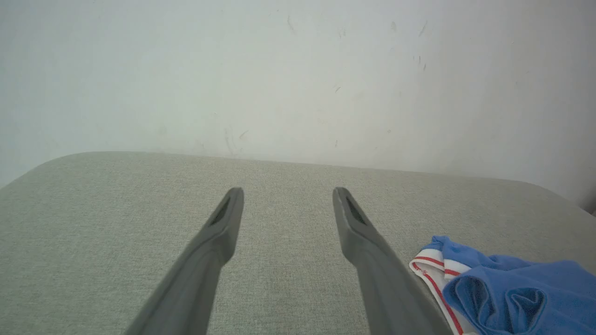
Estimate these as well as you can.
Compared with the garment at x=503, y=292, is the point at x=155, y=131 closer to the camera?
No.

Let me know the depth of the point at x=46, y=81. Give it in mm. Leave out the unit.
456

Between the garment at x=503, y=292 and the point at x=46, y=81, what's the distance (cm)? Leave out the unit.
80

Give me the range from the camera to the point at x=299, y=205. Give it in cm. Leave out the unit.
31

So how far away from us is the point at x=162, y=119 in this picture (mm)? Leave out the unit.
518

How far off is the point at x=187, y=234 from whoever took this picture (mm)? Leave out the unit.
245

